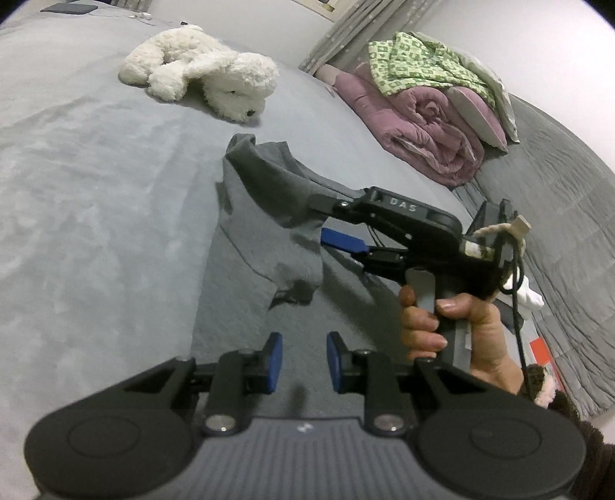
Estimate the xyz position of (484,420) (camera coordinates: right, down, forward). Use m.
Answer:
(0.044, 0.037, 0.053)

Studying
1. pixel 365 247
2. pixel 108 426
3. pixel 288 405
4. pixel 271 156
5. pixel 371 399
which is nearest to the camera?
pixel 108 426

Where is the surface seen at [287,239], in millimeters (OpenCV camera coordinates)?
(-16, -30, 268)

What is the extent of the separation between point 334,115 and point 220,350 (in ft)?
2.788

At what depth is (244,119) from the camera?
0.421 meters

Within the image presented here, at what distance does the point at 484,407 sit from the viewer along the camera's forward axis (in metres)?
0.059

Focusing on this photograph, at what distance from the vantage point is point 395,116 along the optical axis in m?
0.866

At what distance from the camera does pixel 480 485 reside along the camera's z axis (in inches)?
1.37

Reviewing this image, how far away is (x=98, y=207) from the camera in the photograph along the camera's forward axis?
0.186m

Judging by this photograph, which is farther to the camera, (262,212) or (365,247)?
(365,247)

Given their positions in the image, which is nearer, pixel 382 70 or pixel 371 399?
pixel 371 399

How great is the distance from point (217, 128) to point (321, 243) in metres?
0.237

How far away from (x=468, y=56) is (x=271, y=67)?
1.036 metres

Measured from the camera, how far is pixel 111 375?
0.129 meters

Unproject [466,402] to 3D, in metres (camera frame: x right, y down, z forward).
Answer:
(0.044, 0.035, 0.063)

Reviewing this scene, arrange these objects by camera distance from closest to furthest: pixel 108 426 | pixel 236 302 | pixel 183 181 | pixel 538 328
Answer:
1. pixel 108 426
2. pixel 236 302
3. pixel 183 181
4. pixel 538 328

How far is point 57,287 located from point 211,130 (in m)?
0.306

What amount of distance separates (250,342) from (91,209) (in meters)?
0.166

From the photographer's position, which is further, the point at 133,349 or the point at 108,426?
the point at 133,349

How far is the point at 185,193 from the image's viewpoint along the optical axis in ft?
0.823

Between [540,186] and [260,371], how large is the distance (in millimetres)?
1245

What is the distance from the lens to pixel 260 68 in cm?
36.6

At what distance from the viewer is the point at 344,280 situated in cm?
30.0
